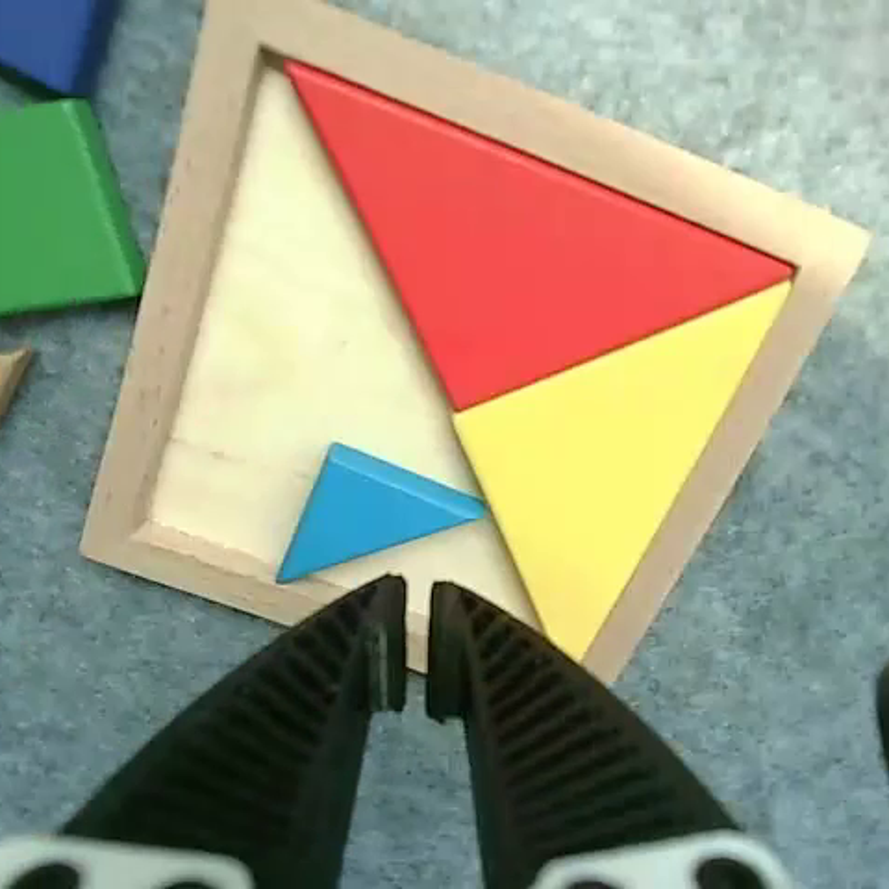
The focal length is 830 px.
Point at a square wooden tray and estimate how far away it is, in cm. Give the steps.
Pixel: (167, 295)
Endpoints: (151, 262), (745, 463)
Apparent span = sqrt((745 - 151)**2 + (463 - 262)**2) = 627 px
Real span ~ 12.1 cm
Distance = focal length * real span / apparent span = 830 * 12.1 / 627 = 16.0 cm
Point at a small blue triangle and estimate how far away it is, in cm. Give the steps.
Pixel: (362, 517)
Endpoints: (351, 449), (383, 548)
Apparent span = sqrt((383 - 351)**2 + (548 - 449)**2) = 104 px
Real span ~ 2.2 cm
Distance = focal length * real span / apparent span = 830 * 2.2 / 104 = 17.6 cm
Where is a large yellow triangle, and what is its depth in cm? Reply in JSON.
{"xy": [613, 463], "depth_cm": 16.8}
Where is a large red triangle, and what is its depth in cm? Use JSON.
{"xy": [523, 262], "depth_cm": 15.3}
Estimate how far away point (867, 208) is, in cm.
15.8
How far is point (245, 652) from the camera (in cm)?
19.9
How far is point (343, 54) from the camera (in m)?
0.141
